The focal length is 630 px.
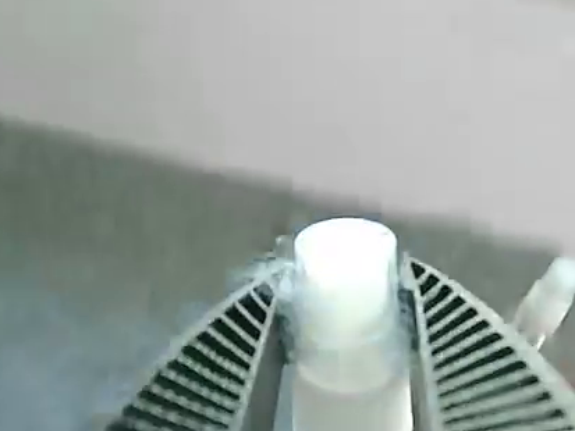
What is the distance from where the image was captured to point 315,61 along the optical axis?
0.467 meters

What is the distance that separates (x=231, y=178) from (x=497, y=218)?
231 mm

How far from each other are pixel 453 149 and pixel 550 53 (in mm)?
105

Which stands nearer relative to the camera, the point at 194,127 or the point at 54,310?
the point at 54,310

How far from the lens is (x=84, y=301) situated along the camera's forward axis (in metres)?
0.421

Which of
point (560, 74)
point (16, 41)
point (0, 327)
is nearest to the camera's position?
point (0, 327)

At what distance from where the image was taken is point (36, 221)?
0.465m

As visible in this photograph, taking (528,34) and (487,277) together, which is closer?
(528,34)

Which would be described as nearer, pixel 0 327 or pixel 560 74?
pixel 0 327

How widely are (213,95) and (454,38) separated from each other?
0.190 m

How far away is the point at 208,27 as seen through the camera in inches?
18.19

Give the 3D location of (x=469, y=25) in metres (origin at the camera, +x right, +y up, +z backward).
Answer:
(0.128, 0.134, -0.430)

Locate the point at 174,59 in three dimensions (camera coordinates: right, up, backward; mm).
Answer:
(-86, 119, -483)

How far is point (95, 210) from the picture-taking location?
0.481m

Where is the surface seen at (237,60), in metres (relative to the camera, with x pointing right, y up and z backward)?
(-0.038, 0.118, -0.476)

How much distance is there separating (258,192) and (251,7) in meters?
0.149

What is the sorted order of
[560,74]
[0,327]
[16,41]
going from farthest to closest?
1. [16,41]
2. [560,74]
3. [0,327]

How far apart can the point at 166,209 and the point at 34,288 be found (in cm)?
11.1

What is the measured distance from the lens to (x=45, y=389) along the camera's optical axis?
0.375 metres

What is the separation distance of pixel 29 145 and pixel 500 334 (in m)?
0.492

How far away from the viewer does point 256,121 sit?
20.02 inches

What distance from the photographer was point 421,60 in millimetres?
453

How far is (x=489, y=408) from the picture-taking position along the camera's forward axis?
87 millimetres
